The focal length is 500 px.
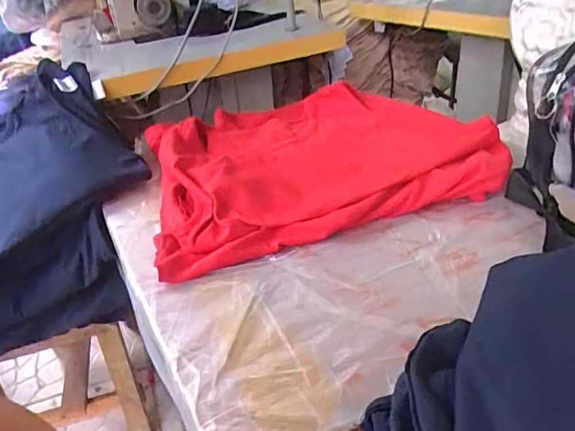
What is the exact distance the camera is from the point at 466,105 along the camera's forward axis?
1209 mm

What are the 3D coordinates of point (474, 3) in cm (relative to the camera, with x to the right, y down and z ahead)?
(42.1, -48.0, 116.0)

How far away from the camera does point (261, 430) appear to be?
1.175 feet

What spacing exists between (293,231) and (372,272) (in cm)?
10.4

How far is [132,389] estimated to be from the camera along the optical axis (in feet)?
3.27

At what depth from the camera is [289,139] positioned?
0.74 metres

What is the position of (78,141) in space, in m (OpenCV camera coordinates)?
(-0.317, -0.112, 0.738)

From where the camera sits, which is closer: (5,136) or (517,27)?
(517,27)

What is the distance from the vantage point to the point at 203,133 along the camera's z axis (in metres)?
0.74

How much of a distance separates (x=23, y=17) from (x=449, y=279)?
1.31 meters

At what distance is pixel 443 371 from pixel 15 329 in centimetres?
63.1

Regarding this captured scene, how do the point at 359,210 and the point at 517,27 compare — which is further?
the point at 517,27

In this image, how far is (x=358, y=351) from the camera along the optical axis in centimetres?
42.2

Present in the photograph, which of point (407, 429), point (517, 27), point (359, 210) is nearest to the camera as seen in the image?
point (407, 429)

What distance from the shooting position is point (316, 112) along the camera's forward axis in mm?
838

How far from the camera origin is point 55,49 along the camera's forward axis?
138.6 cm

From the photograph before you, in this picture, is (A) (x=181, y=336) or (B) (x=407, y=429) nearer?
(B) (x=407, y=429)

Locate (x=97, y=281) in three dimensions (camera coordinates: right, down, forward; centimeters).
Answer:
(-27.3, 9.5, 70.1)

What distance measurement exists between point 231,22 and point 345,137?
37.5 centimetres

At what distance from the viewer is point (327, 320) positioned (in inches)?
17.89

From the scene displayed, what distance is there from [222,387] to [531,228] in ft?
1.18

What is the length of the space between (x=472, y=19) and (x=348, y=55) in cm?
32.7

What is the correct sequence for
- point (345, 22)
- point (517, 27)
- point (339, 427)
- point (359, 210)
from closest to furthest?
point (339, 427), point (359, 210), point (517, 27), point (345, 22)
